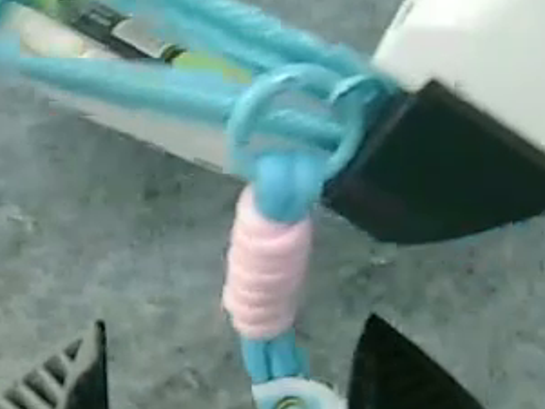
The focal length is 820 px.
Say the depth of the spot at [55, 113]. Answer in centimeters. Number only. 31.4
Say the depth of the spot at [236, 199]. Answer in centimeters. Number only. 27.8
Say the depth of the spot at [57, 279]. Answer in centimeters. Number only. 26.0
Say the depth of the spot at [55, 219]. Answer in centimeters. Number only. 27.7
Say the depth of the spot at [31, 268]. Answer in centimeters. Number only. 26.4
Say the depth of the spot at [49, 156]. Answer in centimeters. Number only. 29.9
